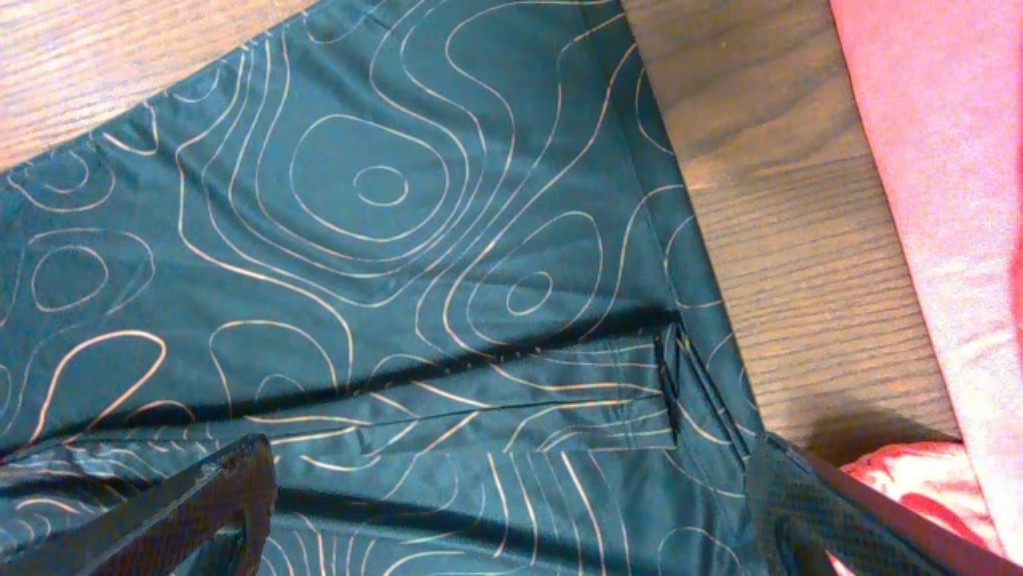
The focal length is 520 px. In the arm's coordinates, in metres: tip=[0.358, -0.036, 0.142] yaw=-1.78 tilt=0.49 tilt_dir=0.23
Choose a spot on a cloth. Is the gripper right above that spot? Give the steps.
Cloth: at (357, 258)
Going straight down, the gripper lands at: (580, 363)
Gap right in the image ≈ -0.116 m
Gap up in the image ≈ 0.050 m
Image right, in the arm's axes = (cos(yaw), sin(yaw)) = (cos(-1.78), sin(-1.78)) = (-0.208, -0.978)
Image up, in the arm's axes = (-sin(yaw), cos(yaw)) = (0.978, -0.208)
Move = gap right × image right + gap up × image up = -0.116 × (-0.208, -0.978) + 0.050 × (0.978, -0.208) = (0.073, 0.103) m
New position = tip + move = (0.358, -0.036) + (0.073, 0.103) = (0.431, 0.067) m
Length of the move = √(0.073² + 0.103²) = 0.126 m
Lined up (within 0.02 m)? 0.126 ≥ 0.02, so no
